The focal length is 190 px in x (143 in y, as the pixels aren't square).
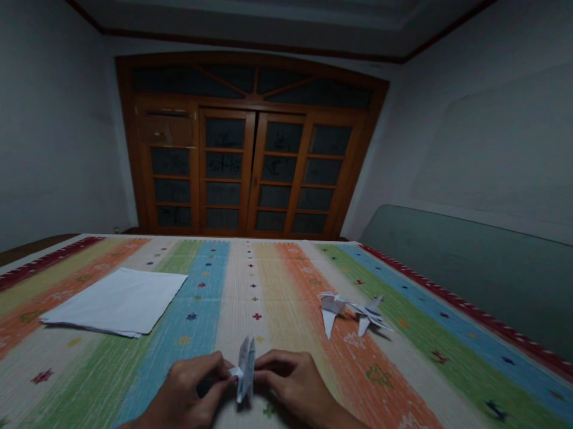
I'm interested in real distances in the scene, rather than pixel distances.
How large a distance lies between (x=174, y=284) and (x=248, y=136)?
2.004 m

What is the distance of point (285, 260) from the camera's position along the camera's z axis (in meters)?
0.728

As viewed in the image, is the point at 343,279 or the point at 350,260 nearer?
the point at 343,279

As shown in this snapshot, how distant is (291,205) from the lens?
231.8 cm

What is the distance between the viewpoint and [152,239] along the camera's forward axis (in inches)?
29.68

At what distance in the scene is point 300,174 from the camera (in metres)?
2.224

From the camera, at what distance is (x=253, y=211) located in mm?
2325

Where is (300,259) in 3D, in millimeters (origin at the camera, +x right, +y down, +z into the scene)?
(52, 237, 761)

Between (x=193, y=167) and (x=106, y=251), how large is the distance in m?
1.673

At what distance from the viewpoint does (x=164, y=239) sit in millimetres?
755

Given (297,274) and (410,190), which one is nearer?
(297,274)

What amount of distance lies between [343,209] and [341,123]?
1300 millimetres

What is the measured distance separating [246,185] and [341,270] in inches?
68.69

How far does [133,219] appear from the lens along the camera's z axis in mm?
2126

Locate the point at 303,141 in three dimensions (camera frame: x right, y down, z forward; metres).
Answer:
(0.172, -1.036, 2.059)

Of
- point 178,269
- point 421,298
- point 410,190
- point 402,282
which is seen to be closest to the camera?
point 178,269

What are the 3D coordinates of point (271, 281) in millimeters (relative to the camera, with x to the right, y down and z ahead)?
(-47, 277, 575)

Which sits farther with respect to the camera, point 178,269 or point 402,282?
point 402,282

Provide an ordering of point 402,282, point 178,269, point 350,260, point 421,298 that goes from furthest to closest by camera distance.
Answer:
point 350,260, point 402,282, point 421,298, point 178,269

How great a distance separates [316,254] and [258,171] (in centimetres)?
164.3

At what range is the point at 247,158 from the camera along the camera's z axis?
2033 mm

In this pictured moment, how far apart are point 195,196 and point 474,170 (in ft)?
8.076

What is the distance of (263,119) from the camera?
1889 mm
